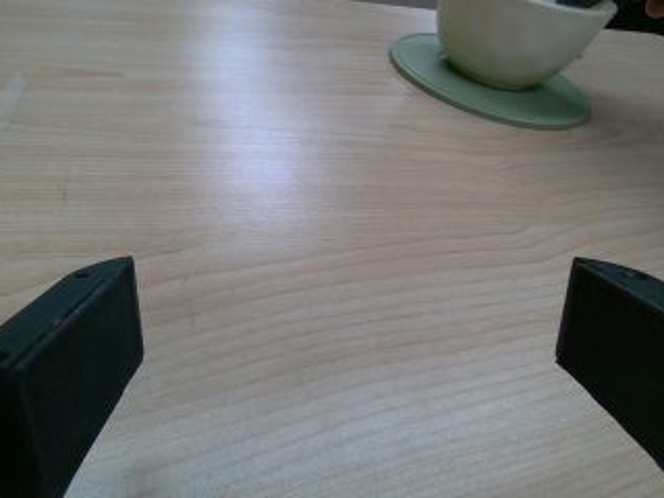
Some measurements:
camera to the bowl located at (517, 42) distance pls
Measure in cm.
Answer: 30.0 centimetres
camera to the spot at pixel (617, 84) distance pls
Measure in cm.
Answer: 42.3 centimetres
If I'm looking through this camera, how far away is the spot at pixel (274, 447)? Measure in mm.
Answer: 124 millimetres
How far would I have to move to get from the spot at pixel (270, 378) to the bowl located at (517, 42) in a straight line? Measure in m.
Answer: 0.277 metres
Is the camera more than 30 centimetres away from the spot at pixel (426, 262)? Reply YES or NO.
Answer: NO
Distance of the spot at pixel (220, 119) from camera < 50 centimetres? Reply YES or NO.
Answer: YES
